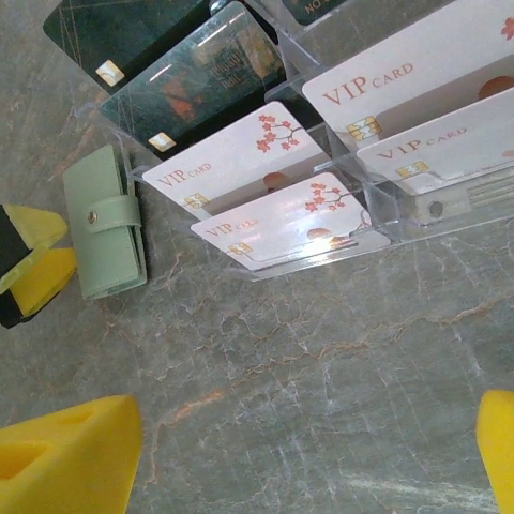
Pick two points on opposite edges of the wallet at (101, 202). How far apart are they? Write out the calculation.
Actual size ≈ 10.9 cm
Edges: (93, 153), (117, 293)
Apparent size = √((117 - 93)² + (293 - 153)²) = 142 px
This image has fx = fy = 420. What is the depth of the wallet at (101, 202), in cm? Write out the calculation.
Distance = focal length × actual size / apparent size = 420 × 10.9 / 142 = 32.2 cm
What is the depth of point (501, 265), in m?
0.173
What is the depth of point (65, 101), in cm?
38.5
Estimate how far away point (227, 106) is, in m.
0.168
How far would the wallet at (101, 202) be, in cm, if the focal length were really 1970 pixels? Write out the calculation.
Distance = focal length × actual size / apparent size = 1970 × 10.9 / 142 = 151.2 cm
